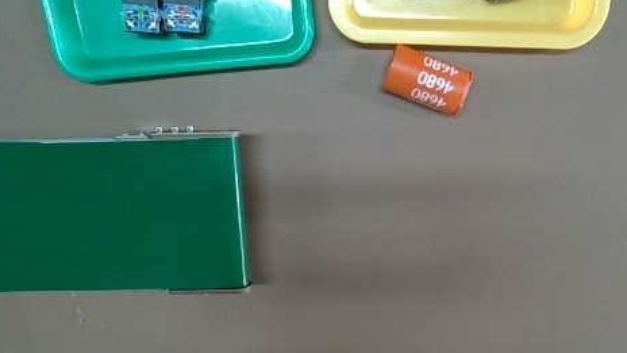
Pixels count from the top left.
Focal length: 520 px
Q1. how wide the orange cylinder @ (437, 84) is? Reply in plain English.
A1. The true width of the orange cylinder @ (437, 84) is 0.042 m.

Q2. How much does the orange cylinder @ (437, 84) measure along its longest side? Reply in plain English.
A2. The true length of the orange cylinder @ (437, 84), not its pixel size, is 0.078 m.

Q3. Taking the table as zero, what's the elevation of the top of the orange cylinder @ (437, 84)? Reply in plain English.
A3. Measured up from the table, the highest point of the orange cylinder @ (437, 84) is at 0.041 m.

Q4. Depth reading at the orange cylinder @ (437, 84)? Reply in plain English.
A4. The orange cylinder @ (437, 84) sits 0.498 m from the camera.

